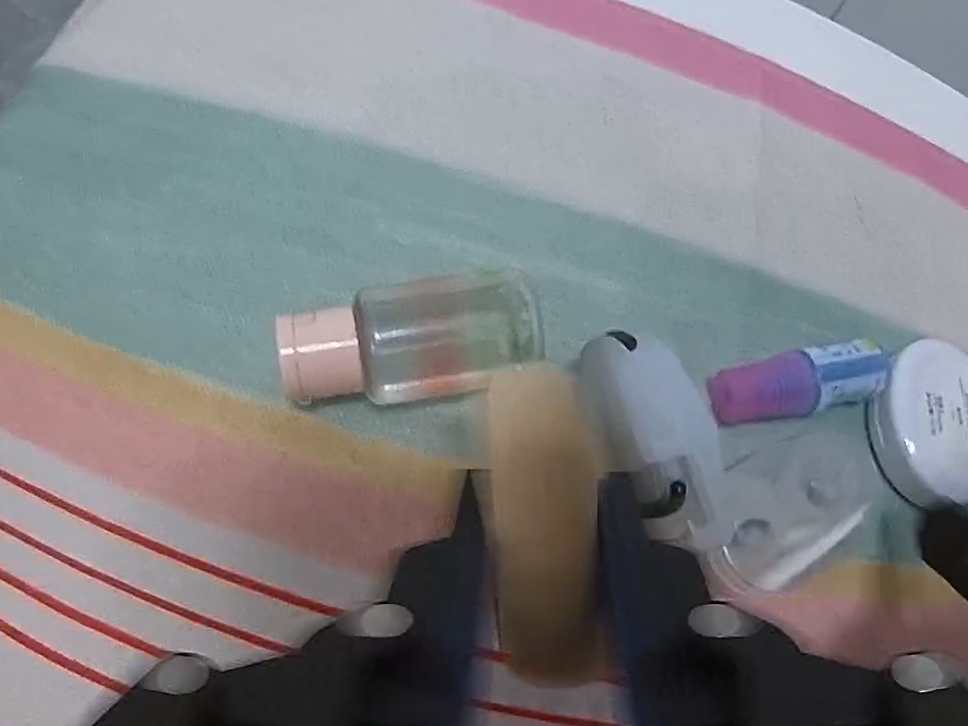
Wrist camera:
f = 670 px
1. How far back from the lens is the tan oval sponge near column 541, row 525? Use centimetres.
10.3 cm
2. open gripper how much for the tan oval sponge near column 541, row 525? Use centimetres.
1.8 cm
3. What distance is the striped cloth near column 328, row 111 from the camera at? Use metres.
0.195 m
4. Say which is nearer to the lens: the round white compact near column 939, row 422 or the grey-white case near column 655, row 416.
the grey-white case
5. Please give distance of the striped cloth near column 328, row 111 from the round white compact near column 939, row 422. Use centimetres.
21.4 cm
